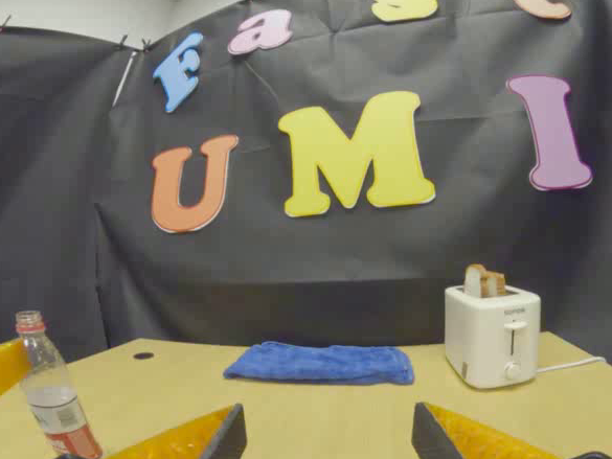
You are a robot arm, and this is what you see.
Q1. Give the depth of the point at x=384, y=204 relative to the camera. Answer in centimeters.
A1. 71.9

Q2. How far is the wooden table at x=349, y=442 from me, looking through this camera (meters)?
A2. 0.335

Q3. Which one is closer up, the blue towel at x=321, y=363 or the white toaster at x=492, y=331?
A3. white toaster

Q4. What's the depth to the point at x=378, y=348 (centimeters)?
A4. 64.2

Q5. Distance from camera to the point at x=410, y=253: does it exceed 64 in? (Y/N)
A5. N

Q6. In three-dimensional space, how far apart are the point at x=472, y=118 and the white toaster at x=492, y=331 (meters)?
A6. 0.517

